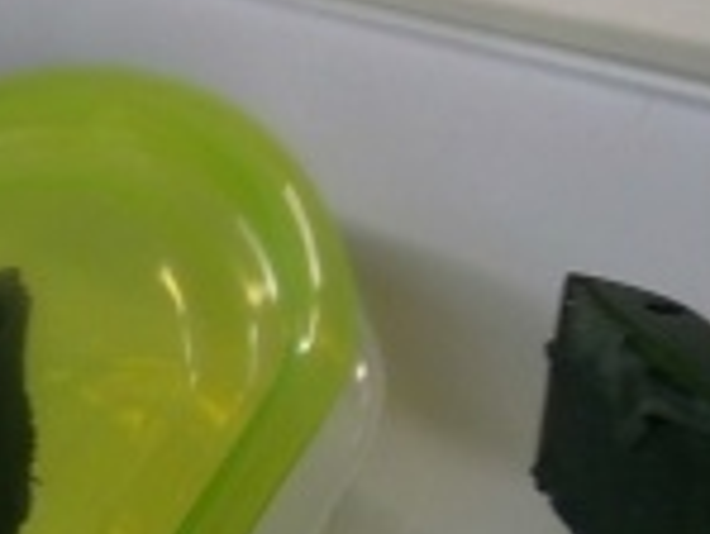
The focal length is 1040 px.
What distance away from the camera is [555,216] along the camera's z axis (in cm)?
20.0

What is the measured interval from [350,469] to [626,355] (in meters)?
0.091

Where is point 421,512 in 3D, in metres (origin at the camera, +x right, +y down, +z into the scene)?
(0.010, 0.040, 0.172)

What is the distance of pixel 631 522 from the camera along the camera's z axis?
91 millimetres

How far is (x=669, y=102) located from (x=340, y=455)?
0.094 metres

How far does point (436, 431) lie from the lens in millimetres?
180

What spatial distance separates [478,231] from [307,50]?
6.7 cm

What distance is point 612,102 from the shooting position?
213 mm

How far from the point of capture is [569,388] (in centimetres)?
10.3

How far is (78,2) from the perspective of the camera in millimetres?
272

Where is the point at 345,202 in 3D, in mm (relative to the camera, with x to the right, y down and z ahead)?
(-3, -13, 213)

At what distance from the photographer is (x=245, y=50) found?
0.805ft

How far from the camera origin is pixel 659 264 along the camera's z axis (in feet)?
0.623

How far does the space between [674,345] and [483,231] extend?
0.111m

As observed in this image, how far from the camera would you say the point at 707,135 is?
20.3 cm

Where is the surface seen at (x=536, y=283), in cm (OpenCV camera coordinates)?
(3.1, 0.3, 19.3)
